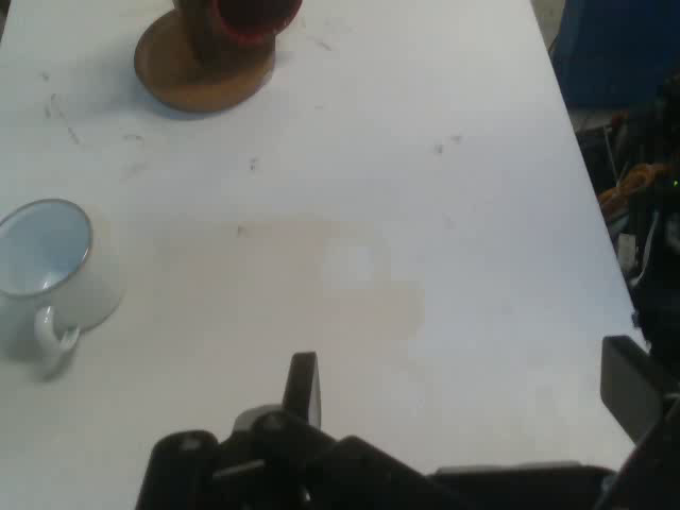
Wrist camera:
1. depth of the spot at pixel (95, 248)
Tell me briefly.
52.3 cm or so.
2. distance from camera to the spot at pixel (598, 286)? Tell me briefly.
Estimated at 55.1 cm.
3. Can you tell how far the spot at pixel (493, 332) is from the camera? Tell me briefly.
Looks like 53.9 cm.
